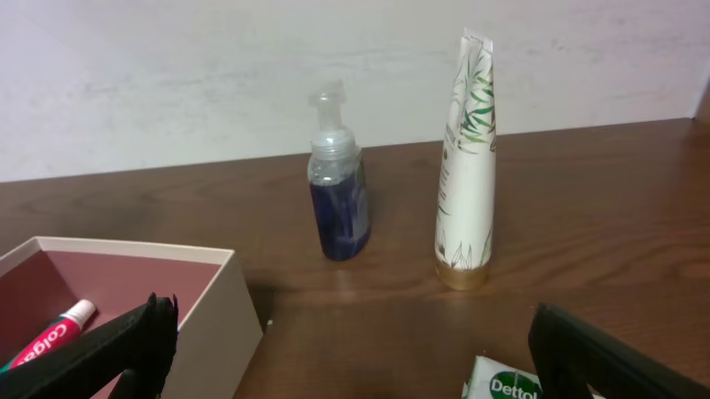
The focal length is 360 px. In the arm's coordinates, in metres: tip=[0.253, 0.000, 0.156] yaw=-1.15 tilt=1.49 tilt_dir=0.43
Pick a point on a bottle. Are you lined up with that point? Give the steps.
Bottle: at (336, 171)
Spot straight below the gripper: below the picture
Offset right in the picture: about -0.024 m
Offset up in the picture: about 0.231 m
Picture right, in the arm's axes = (cos(yaw), sin(yaw)) = (cos(-1.15), sin(-1.15)) = (0.408, -0.913)
Picture up, in the arm's axes = (-sin(yaw), cos(yaw)) = (0.913, 0.408)
Move = offset right * picture right + offset up * picture up = -0.024 * (0.408, -0.913) + 0.231 * (0.913, 0.408) = (0.201, 0.116) m
Goal = tip + move = (0.253, 0.000) + (0.201, 0.116) = (0.454, 0.116) m
Distance to move = sqrt(0.201^2 + 0.116^2) = 0.232 m
Lined up (within 0.02 m)? 0.232 >= 0.02, so no
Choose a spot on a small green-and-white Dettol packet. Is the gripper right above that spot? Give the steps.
Small green-and-white Dettol packet: at (499, 381)
Spot straight below the gripper: below the picture
Offset right in the picture: about 0.069 m
Offset up in the picture: about 0.069 m
Picture right, in the arm's axes = (cos(yaw), sin(yaw)) = (cos(-1.15), sin(-1.15)) = (0.408, -0.913)
Picture up, in the arm's axes = (-sin(yaw), cos(yaw)) = (0.913, 0.408)
Move = offset right * picture right + offset up * picture up = 0.069 * (0.408, -0.913) + 0.069 * (0.913, 0.408) = (0.091, -0.035) m
Goal = tip + move = (0.253, 0.000) + (0.091, -0.035) = (0.344, -0.035) m
Distance to move = sqrt(0.091^2 + (-0.035)^2) = 0.097 m
Lined up (within 0.02 m)? 0.097 >= 0.02, so no
